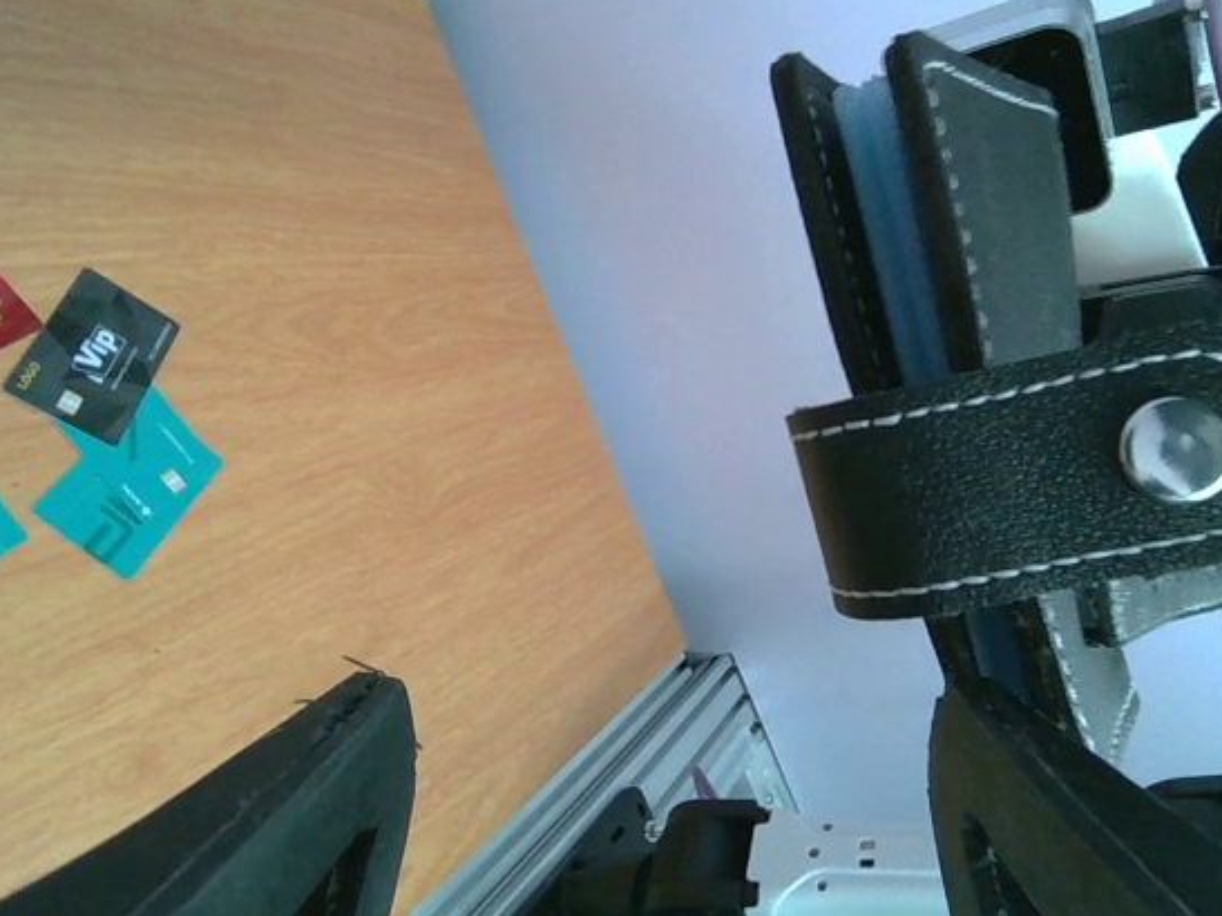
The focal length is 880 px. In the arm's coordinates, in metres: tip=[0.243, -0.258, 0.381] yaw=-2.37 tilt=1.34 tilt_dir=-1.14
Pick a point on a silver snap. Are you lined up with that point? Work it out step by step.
Silver snap: pixel (1176, 441)
Where the gripper would land if it went straight down: (671, 721)
Gap right in the image: about -0.001 m
Gap up in the image: about 0.013 m
Image right, in the arm's axes = (cos(yaw), sin(yaw)) = (cos(-2.37), sin(-2.37)) = (-0.717, -0.697)
Image up, in the arm's axes = (-sin(yaw), cos(yaw)) = (0.697, -0.717)
Move = gap right * image right + gap up * image up = -0.001 * (-0.717, -0.697) + 0.013 * (0.697, -0.717) = (0.010, -0.009) m
Goal = tip + move = (0.243, -0.258) + (0.010, -0.009) = (0.253, -0.267) m
Distance to move = sqrt(0.010^2 + (-0.009)^2) = 0.013 m
Lined up (within 0.02 m)? 0.013 < 0.02, so yes
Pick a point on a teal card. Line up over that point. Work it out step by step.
Teal card: pixel (123, 497)
Where the gripper would land if it went straight down: (671, 721)
Gap right in the image: about 0.052 m, after correcting for the viewing angle (in raw pixels, the point is left of the landing spot)
Gap up in the image: about 0.204 m
Image right, in the arm's axes = (cos(yaw), sin(yaw)) = (cos(-2.37), sin(-2.37)) = (-0.717, -0.697)
Image up, in the arm's axes = (-sin(yaw), cos(yaw)) = (0.697, -0.717)
Move = gap right * image right + gap up * image up = 0.052 * (-0.717, -0.697) + 0.204 * (0.697, -0.717) = (0.105, -0.183) m
Goal = tip + move = (0.243, -0.258) + (0.105, -0.183) = (0.348, -0.441) m
Distance to move = sqrt(0.105^2 + (-0.183)^2) = 0.211 m
Lined up to begin with (within 0.02 m)? 0.211 >= 0.02, so no
